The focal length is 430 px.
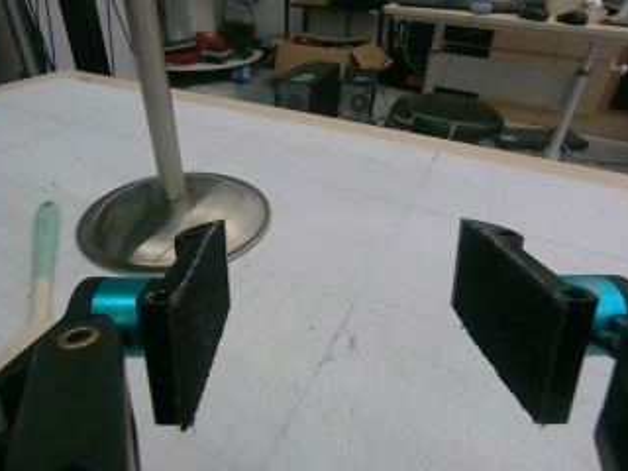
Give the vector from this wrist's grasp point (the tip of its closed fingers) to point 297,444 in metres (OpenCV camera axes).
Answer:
(-0.012, 0.087, 0.077)

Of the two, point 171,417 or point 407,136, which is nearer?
point 171,417

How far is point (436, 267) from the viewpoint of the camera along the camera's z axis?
299 mm

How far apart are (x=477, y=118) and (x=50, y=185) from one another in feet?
3.60

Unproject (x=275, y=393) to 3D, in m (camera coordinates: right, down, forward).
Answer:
(-0.019, 0.078, 0.211)

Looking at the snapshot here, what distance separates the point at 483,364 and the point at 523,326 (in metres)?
0.17

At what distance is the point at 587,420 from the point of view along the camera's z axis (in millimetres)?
208

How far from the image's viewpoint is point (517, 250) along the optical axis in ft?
0.28

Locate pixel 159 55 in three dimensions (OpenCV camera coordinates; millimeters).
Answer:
(-99, -115, 268)

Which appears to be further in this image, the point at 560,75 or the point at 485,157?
the point at 560,75

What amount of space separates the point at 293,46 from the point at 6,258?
8.819 ft

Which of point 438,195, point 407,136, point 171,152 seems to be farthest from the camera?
point 407,136

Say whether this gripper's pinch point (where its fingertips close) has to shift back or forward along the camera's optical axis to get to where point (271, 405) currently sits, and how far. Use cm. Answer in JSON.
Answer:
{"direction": "forward", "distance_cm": 9.3}

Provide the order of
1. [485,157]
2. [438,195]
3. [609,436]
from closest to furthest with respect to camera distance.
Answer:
[609,436] < [438,195] < [485,157]

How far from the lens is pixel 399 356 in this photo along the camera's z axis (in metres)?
0.23

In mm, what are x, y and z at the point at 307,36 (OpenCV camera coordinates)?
(-52, -1436, 3063)

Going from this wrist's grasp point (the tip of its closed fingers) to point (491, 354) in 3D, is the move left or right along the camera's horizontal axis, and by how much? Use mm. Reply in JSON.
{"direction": "right", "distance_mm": 32}

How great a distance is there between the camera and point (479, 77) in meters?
1.91

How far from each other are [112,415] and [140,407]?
17.2cm

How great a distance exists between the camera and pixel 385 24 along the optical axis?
306.3 cm

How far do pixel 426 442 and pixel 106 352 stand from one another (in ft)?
0.57

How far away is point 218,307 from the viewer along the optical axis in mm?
90

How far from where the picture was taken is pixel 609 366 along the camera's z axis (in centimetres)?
23.6

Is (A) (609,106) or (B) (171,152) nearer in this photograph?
(B) (171,152)

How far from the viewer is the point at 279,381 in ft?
0.71

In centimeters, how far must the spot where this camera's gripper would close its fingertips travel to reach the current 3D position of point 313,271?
17.9

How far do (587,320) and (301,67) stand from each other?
2042 millimetres
